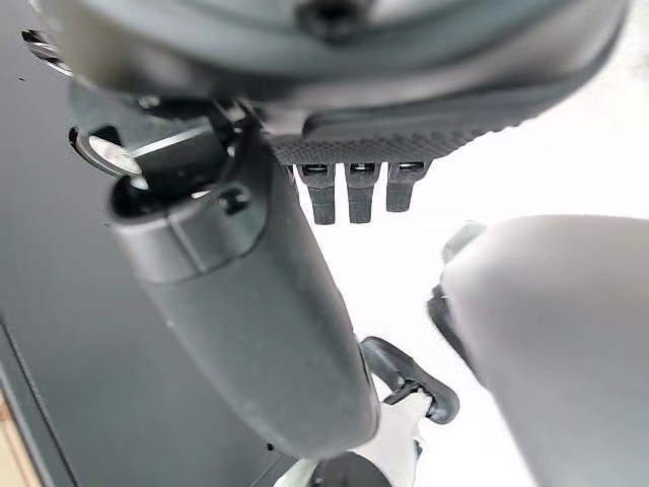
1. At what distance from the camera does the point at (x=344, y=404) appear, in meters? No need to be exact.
0.08 meters
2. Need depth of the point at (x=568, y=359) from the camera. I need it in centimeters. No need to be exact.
14 centimeters
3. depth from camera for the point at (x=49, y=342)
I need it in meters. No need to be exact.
0.37 meters
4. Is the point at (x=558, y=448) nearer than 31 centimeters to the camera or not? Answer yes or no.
Yes
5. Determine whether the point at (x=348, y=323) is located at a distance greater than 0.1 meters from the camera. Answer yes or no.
No
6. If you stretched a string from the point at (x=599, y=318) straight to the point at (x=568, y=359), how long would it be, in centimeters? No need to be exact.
3 centimeters
